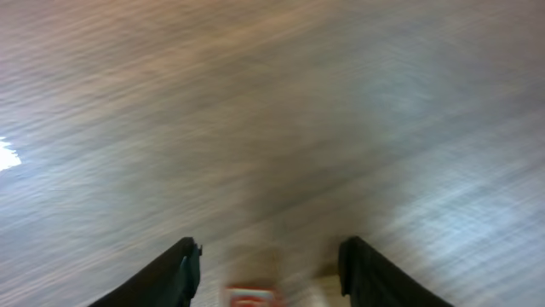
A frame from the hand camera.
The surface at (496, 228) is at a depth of 17.0 centimeters.
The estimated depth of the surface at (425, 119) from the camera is 15.4 centimeters.
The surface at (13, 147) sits 12.2 centimeters from the camera.
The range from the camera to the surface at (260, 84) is 13.7 centimeters.
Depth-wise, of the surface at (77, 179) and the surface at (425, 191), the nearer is the surface at (77, 179).
